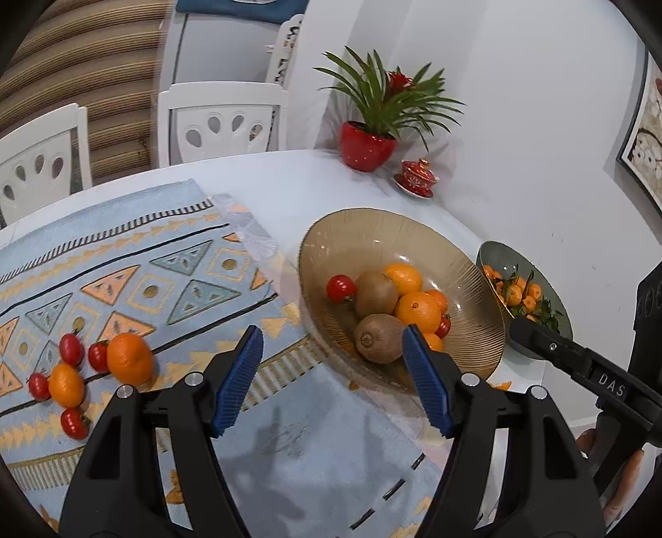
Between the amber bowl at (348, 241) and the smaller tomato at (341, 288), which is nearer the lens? the smaller tomato
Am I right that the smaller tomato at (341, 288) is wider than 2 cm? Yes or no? yes
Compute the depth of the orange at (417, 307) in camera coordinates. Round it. 27 cm
